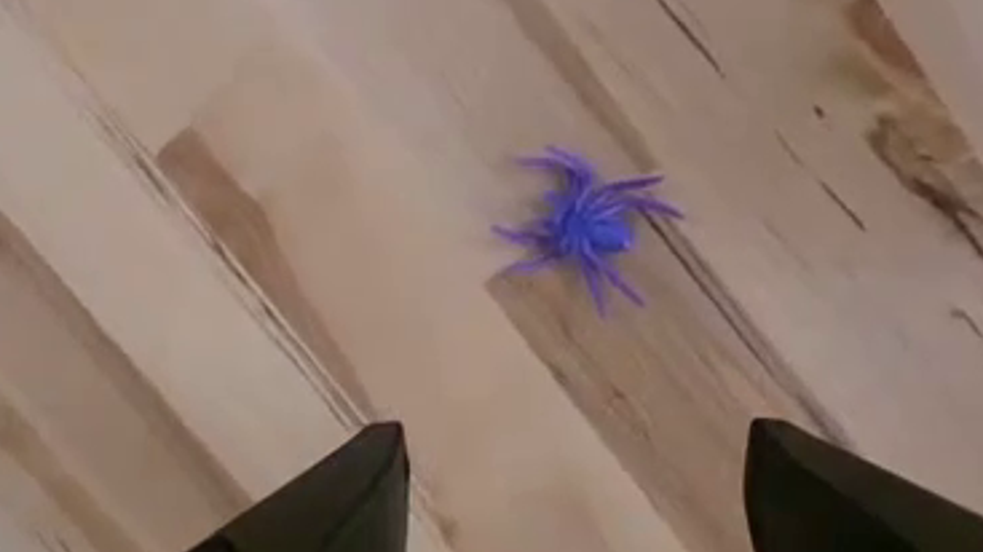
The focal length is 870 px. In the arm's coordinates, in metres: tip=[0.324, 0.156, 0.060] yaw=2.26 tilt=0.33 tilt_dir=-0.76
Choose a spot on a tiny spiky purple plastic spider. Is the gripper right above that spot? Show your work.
Tiny spiky purple plastic spider: at (577, 237)
Where the gripper would land: (670, 278)
Error right in the picture: about -0.019 m
Error up in the picture: about 0.007 m
Picture right, in the arm's axes = (cos(yaw), sin(yaw)) = (cos(2.26), sin(2.26)) = (-0.636, 0.772)
Picture up, in the arm's axes = (-sin(yaw), cos(yaw)) = (-0.772, -0.636)
Move = error right * picture right + error up * picture up = -0.019 * (-0.636, 0.772) + 0.007 * (-0.772, -0.636) = (0.007, -0.019) m
New position = tip + move = (0.324, 0.156) + (0.007, -0.019) = (0.331, 0.137) m
Length of the move = sqrt(0.007^2 + (-0.019)^2) = 0.02025 m
Lined up (within 0.02 m)? 0.02025 >= 0.02, so no
